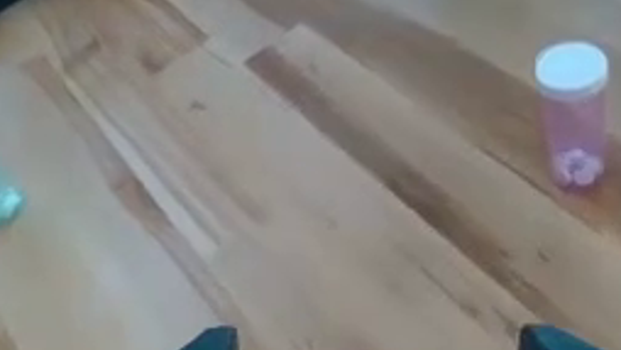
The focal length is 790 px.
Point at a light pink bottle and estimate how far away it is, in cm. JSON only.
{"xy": [570, 64], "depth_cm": 29.9}
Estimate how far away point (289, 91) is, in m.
0.43
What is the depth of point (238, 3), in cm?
50.6
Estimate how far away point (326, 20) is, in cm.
46.7
